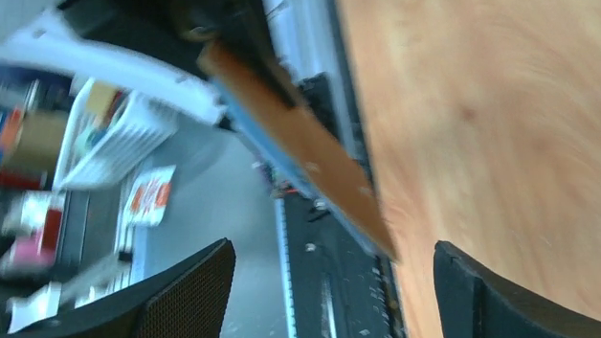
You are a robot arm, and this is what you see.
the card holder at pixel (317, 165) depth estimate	22.2 cm
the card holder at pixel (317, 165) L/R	Left
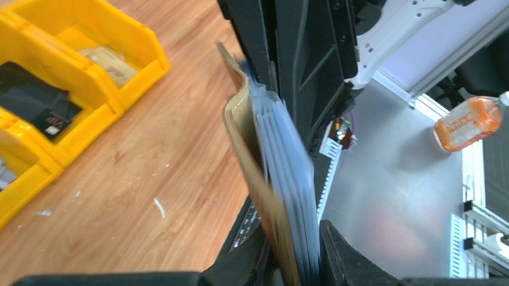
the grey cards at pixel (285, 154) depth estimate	9.4 cm
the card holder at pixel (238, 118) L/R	Left
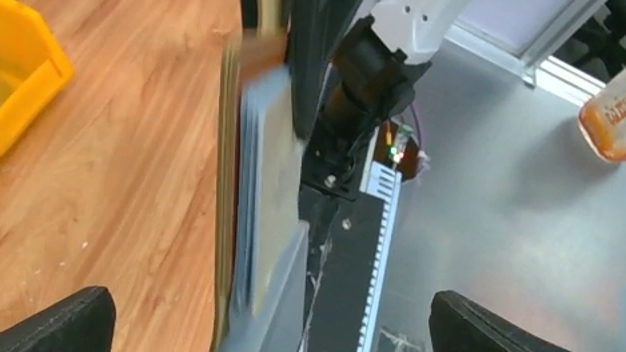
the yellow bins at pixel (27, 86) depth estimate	51.3 cm
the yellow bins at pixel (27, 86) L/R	Left
